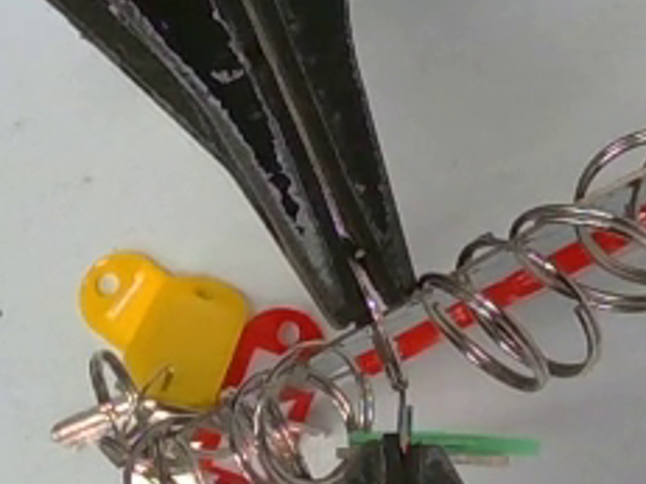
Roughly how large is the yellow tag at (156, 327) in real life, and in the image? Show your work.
Real size: about 4.2 cm
Endpoints: (80, 297), (231, 357)
Size in the image = sqrt((231 - 80)^2 + (357 - 297)^2) = 162 px
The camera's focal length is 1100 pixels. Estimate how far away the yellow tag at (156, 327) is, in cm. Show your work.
Depth = focal length * real size / size in the image = 1100 * 4.2 / 162 = 28.5 cm
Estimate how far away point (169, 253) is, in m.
0.274
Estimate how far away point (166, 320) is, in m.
0.267
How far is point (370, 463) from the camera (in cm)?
13.1
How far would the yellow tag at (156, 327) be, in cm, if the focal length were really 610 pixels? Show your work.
Depth = focal length * real size / size in the image = 610 * 4.2 / 162 = 15.8 cm
